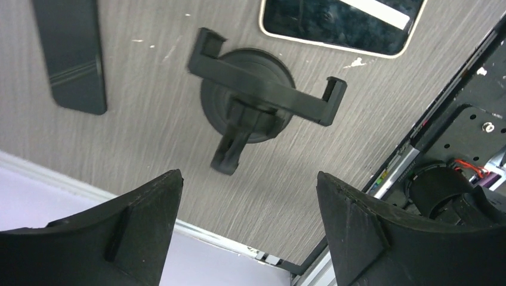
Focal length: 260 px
left/right distance from the fingertips to the phone near [366, 27]
Measure in centimetres. Count left as positive.
Answer: -11.5
How far forward must the end effector still travel before its fingertips draw level with the phone near [366, 27] in centimetres?
Answer: 16.8
